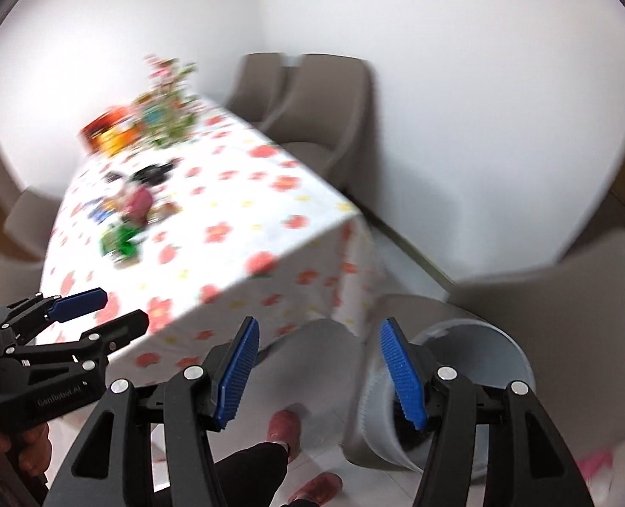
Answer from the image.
How far apart, point to point, are the surface at (x=321, y=365) and the surface at (x=328, y=370)?
Options: 11.8 centimetres | 1.7 centimetres | 6.2 centimetres | 3.2 centimetres
Answer:
3.2 centimetres
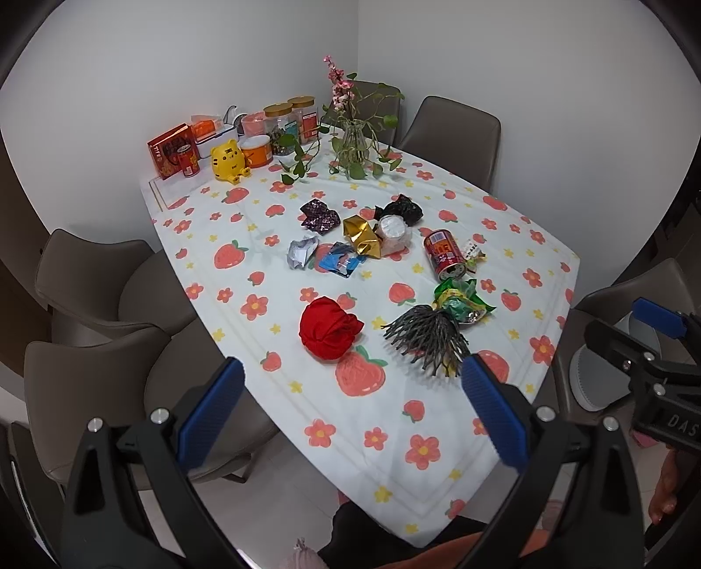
How far apart, point to point, are the green wrapper at (x=464, y=301) and the surface at (x=244, y=468)?
Options: 54.1 centimetres | 247.6 centimetres | 115.7 centimetres | 529.8 centimetres
Answer:
115.7 centimetres
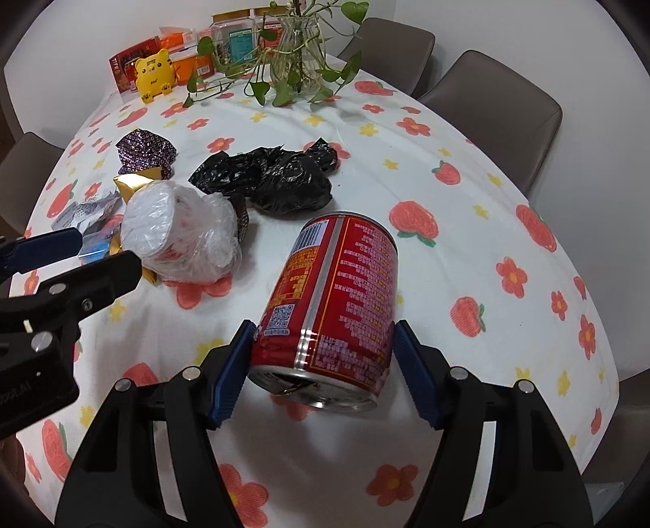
How far apart, point to point, are the surface at (x=228, y=360) and the red drink can at (x=337, y=293)?
Options: 8.1 centimetres | 5.0 centimetres
Answer:
5.0 centimetres
